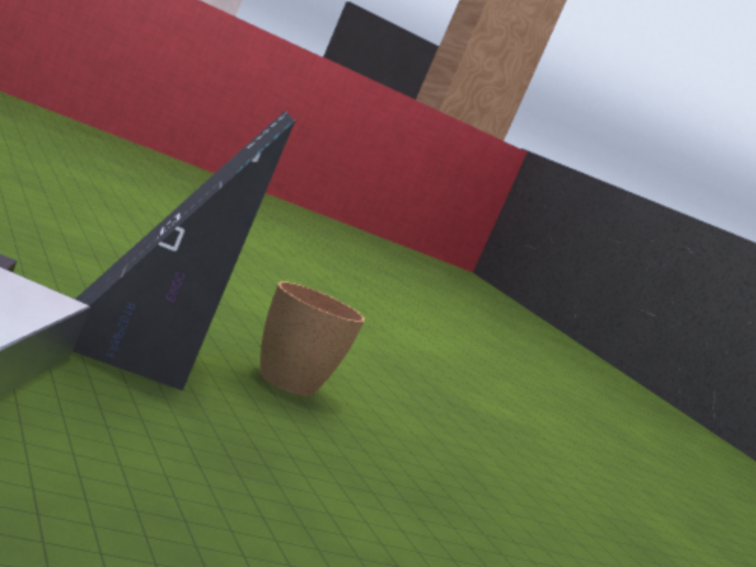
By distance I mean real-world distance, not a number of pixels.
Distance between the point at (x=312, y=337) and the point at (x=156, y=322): 98 millimeters
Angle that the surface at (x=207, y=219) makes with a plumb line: 0 degrees
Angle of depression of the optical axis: 8 degrees
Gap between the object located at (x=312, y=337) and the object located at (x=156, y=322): 33 millimeters
